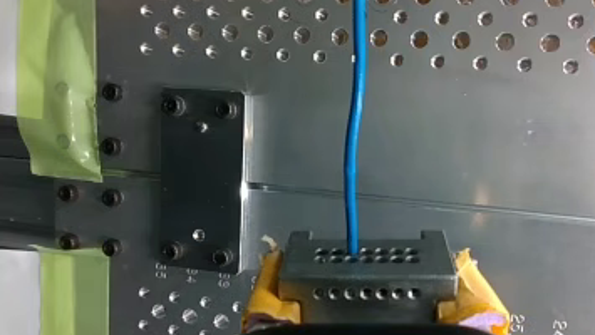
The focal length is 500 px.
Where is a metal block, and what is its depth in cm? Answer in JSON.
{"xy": [382, 285], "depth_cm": 11.7}
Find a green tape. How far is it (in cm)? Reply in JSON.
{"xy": [57, 5], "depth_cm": 28.5}
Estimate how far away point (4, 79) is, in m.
0.294
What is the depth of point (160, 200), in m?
0.285
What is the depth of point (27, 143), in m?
0.299
